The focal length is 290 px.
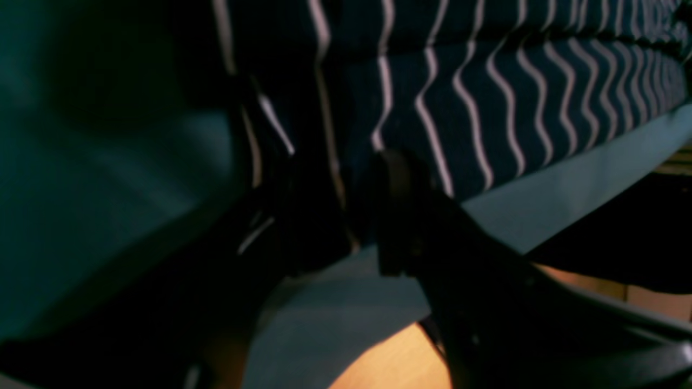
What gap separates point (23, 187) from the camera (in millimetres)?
71

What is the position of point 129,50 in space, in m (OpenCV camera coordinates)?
(-0.060, -0.039, 0.078)

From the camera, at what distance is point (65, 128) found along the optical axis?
74 millimetres

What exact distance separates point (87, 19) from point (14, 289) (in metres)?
0.071

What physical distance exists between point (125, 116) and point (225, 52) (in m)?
0.032

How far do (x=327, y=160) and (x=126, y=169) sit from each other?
5.9cm

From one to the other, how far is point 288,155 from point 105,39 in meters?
0.056

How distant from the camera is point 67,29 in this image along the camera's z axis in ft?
0.233

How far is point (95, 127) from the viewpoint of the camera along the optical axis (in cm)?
7.6

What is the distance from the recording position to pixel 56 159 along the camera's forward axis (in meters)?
0.073

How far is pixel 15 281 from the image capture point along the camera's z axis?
73 millimetres

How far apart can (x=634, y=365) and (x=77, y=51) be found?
0.427ft

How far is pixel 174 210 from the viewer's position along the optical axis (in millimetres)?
88

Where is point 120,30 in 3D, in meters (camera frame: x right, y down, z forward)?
(-0.061, -0.044, 0.076)

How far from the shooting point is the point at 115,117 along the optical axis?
7.7 cm

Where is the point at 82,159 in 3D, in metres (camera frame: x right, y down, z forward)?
(-0.070, -0.010, 0.075)

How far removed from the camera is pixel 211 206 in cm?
9.3
